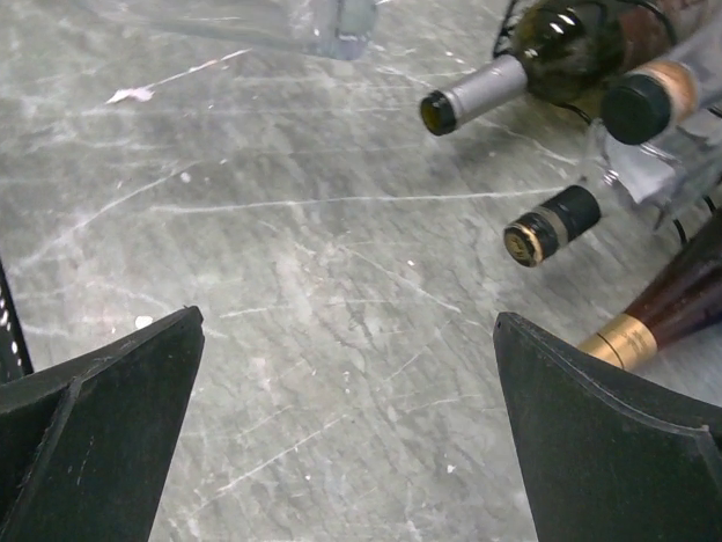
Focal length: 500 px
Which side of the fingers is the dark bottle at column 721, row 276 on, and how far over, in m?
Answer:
right by 0.220 metres
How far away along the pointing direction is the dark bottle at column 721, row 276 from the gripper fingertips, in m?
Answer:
roughly 0.105 metres
